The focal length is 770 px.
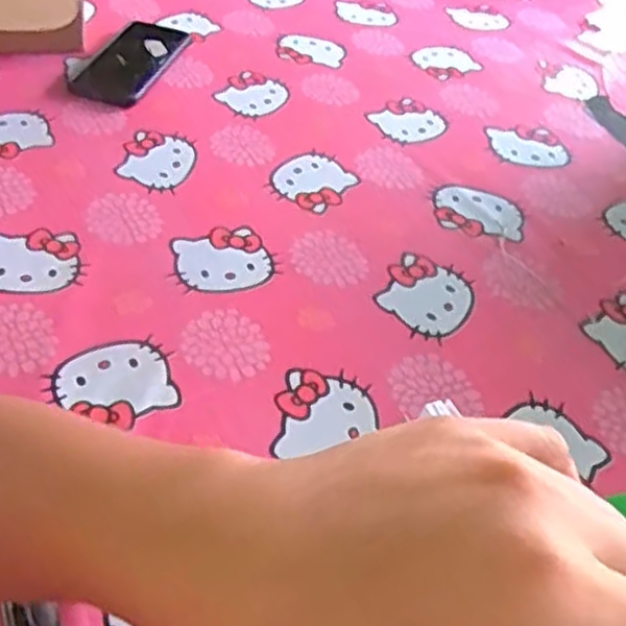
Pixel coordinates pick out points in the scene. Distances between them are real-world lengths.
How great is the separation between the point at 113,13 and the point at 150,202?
399 mm

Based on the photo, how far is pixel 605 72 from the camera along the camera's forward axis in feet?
3.103

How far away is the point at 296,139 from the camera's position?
75.9 cm

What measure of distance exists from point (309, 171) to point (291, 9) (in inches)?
14.19

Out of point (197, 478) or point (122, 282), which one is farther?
point (122, 282)

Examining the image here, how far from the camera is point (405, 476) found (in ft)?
0.594

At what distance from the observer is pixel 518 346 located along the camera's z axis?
1.991 feet

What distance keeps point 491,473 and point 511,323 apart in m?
0.463

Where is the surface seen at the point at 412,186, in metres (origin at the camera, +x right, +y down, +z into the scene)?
(0.093, -0.120, 0.730)

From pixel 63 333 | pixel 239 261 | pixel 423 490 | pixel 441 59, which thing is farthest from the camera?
pixel 441 59

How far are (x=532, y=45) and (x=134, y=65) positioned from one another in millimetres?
510

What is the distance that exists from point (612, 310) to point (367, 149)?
272 mm

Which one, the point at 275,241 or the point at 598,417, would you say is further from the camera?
the point at 275,241

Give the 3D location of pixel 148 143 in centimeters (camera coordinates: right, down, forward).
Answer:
(-15.7, -16.2, 71.7)

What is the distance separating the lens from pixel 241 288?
0.611m

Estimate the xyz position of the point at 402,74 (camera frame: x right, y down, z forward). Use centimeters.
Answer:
(10.3, -27.6, 88.4)

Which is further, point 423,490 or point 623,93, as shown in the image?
point 623,93

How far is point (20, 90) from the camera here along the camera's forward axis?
29.70 inches

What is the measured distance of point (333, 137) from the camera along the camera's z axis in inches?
30.41

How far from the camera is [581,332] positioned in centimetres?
62.7

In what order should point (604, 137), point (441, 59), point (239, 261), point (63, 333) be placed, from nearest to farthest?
point (63, 333) < point (239, 261) < point (604, 137) < point (441, 59)

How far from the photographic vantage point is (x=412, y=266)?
0.647m

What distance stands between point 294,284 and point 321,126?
0.785 feet
